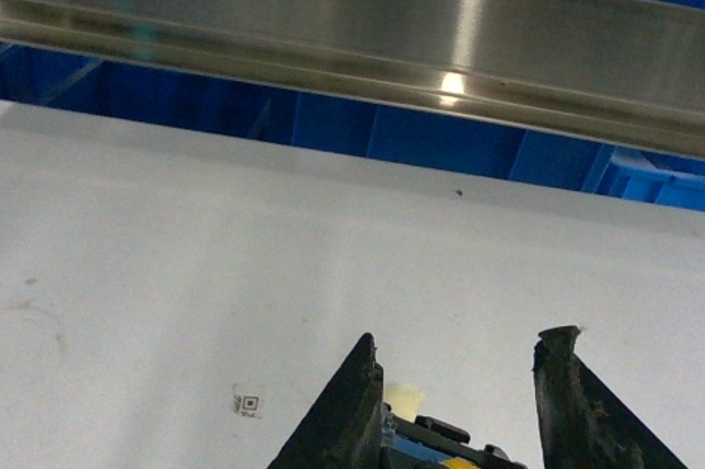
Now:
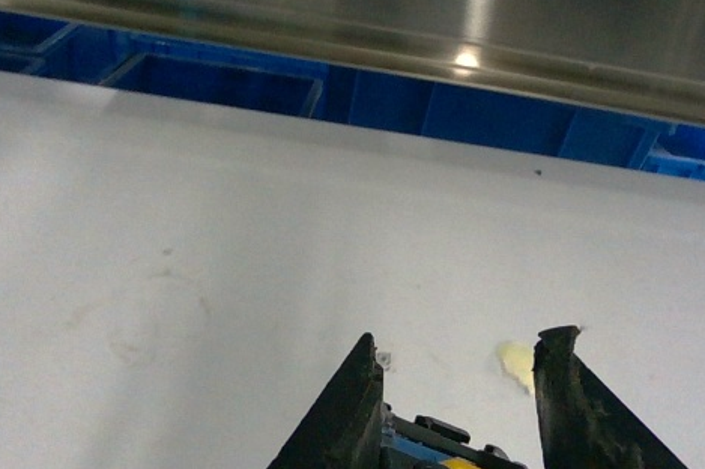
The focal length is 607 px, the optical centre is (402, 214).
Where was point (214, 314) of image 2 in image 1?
[69, 353]
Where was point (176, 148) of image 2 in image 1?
[65, 165]
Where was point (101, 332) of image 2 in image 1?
out of view
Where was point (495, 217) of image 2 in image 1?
[405, 242]
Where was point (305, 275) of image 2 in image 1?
[181, 308]
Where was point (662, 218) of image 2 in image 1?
[590, 244]
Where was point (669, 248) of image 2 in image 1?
[594, 277]
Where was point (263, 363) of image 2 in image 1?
[114, 408]
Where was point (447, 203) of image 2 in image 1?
[354, 227]
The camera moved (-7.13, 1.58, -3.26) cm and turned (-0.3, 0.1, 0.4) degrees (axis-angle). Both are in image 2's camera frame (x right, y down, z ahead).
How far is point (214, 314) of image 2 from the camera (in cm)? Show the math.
Match in image 1: (69, 353)
Lens distortion: small
Without the rotation = (69, 353) rotated by (0.3, -0.1, -0.4) degrees = (69, 352)
Shift in x = 69 - 214 = -145 px
Pixels from centre = 69 - 402 = -333 px
Depth = (focal length * move right - pixels from centre * move ahead) / shift = (607 * (-7.13) - (-333) * (-3.26)) / (-145) = (-4327.91 - 1085.58) / (-145) = -5413.49 / (-145) = 37.3 cm
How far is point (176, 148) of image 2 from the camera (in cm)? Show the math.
Match in image 1: (65, 165)
Lens distortion: small
Without the rotation = (65, 165) rotated by (0.3, -0.1, -0.4) degrees = (63, 164)
Shift in x = 63 - 176 = -113 px
Pixels from centre = 63 - 402 = -339 px
Depth = (focal length * move right - pixels from centre * move ahead) / shift = (607 * (-7.13) - (-339) * (-3.26)) / (-113) = (-4327.91 - 1105.14) / (-113) = -5433.05 / (-113) = 48.1 cm
